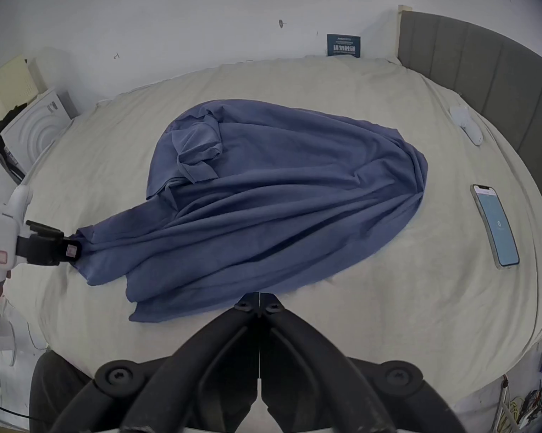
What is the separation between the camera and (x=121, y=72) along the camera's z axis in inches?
31.11

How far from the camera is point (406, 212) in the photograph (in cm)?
21.0

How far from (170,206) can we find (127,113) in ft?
1.99

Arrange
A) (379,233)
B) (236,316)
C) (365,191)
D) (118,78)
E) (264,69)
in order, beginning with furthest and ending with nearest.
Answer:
(118,78) > (264,69) > (365,191) > (379,233) > (236,316)

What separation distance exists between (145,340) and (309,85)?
23.86 inches

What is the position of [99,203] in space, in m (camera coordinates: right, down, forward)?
(-0.315, -0.021, 0.281)

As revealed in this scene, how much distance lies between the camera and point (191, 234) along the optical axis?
20.9 centimetres

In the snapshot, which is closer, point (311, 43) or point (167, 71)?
point (311, 43)

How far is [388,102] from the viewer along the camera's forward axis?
0.37 m

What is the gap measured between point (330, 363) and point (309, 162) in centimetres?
24.3

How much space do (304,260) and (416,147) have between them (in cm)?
28.8

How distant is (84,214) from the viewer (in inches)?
10.64

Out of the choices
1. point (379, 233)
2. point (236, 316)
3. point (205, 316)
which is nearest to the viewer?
point (236, 316)

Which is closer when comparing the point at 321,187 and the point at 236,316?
the point at 236,316

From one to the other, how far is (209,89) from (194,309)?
601mm

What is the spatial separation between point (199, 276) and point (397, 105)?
0.51 metres

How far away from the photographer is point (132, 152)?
359mm

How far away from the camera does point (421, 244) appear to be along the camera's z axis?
19.4 centimetres

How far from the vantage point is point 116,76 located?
31.64 inches

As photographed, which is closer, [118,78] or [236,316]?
[236,316]

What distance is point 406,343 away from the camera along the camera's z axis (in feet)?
0.47

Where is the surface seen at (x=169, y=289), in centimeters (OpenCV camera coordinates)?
(-10.4, 7.7, 18.4)

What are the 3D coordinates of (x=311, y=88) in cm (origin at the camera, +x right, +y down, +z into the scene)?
(10.8, -32.2, 43.7)
